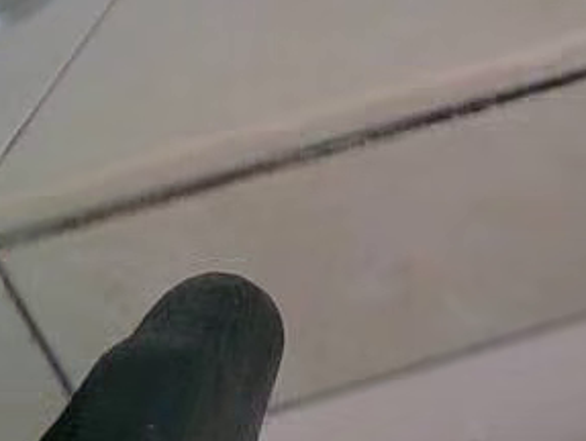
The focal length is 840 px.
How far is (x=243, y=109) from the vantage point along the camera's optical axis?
8.72 inches

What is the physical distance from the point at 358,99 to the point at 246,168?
0.032 meters

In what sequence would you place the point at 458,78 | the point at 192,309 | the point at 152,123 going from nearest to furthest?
1. the point at 192,309
2. the point at 458,78
3. the point at 152,123

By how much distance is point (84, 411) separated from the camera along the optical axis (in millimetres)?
73

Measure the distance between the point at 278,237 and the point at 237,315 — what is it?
4.71 inches

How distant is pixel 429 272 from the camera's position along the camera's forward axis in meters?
0.223

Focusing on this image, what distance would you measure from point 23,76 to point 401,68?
16.6 cm

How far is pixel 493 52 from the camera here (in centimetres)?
20.8

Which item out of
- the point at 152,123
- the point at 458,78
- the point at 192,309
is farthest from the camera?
the point at 152,123

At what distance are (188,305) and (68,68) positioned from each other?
0.790ft

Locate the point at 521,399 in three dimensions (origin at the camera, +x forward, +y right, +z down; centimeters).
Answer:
(25.0, 7.0, 5.6)

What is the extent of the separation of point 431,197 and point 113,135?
0.283 feet

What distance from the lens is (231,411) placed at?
3.42 inches

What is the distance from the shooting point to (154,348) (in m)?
0.083

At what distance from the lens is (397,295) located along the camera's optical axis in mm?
225

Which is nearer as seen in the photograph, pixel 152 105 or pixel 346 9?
pixel 152 105

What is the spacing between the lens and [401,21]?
254 millimetres

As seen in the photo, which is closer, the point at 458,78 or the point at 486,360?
the point at 458,78

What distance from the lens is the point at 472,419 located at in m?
0.253

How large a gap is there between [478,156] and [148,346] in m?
0.141

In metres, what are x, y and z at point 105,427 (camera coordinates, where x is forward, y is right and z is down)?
(0.070, -0.015, 0.017)

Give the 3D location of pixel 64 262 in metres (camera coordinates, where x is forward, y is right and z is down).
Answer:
(0.216, -0.055, 0.010)

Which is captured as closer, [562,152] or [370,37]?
[562,152]
